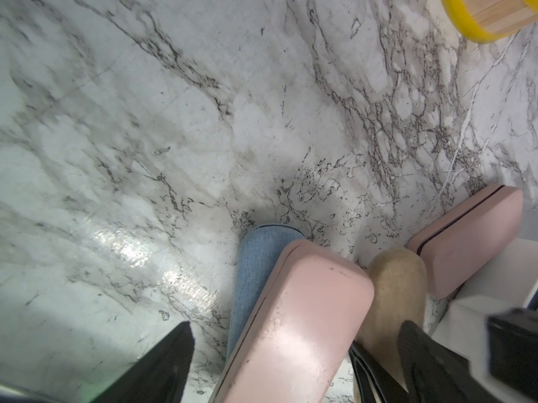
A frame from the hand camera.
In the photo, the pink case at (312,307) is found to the right of the gripper.
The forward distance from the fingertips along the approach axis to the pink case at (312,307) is 3 centimetres.
